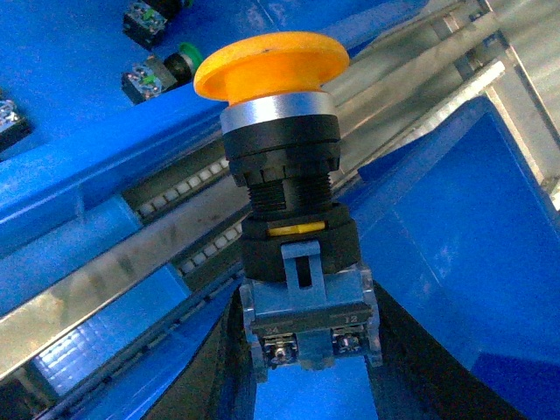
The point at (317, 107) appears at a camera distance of 3.1 in.
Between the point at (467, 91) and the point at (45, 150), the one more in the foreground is the point at (45, 150).
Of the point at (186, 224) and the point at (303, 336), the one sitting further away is the point at (186, 224).
